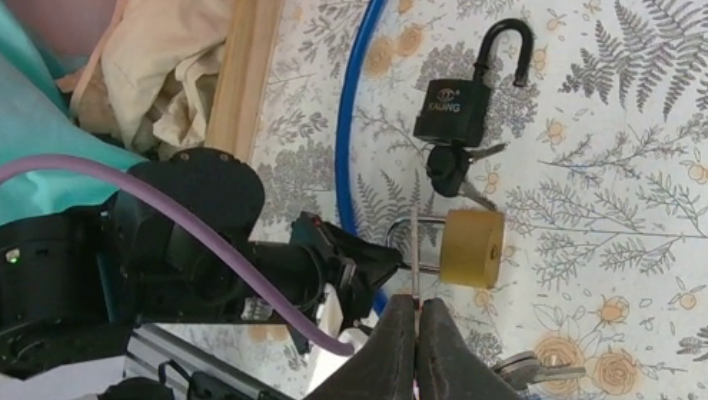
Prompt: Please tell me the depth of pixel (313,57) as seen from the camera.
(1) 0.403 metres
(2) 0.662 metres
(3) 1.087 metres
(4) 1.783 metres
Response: (2) 0.662 metres

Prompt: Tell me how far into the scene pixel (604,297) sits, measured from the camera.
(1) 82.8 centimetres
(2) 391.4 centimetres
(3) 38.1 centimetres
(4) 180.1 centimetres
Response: (3) 38.1 centimetres

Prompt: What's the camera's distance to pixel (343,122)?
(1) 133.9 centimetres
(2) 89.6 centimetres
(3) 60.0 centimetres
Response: (3) 60.0 centimetres

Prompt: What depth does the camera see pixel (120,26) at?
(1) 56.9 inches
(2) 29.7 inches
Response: (2) 29.7 inches

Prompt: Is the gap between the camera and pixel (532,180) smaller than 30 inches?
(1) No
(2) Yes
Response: (2) Yes

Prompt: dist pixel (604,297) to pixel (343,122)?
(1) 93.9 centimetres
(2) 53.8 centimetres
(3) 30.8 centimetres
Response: (3) 30.8 centimetres

